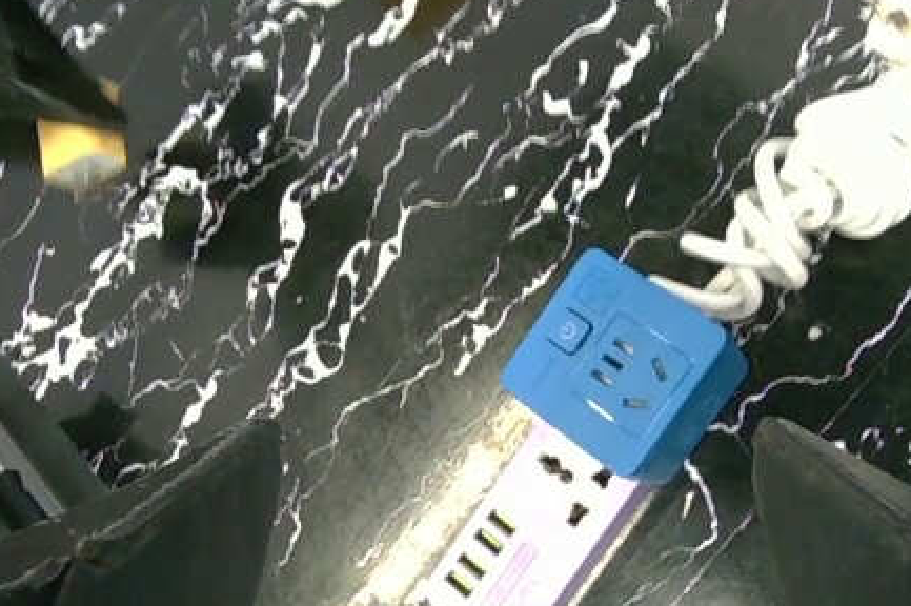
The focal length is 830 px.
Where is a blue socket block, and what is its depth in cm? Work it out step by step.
Position in the image: (625, 367)
Edges: (542, 309), (706, 427)
Size in the image = √((706 − 542)² + (427 − 309)²) = 202 px
True size ≈ 7.1 cm
Depth = focal length × true size / size in the image = 830 × 7.1 / 202 = 29.2 cm
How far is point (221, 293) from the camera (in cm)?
44.1
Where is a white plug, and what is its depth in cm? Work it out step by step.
Position in the image: (554, 514)
Edges: (479, 509), (587, 585)
Size in the image = √((587 − 479)² + (585 − 509)²) = 132 px
True size ≈ 5.4 cm
Depth = focal length × true size / size in the image = 830 × 5.4 / 132 = 34.0 cm
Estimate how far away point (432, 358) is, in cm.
39.6
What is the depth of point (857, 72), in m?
0.359
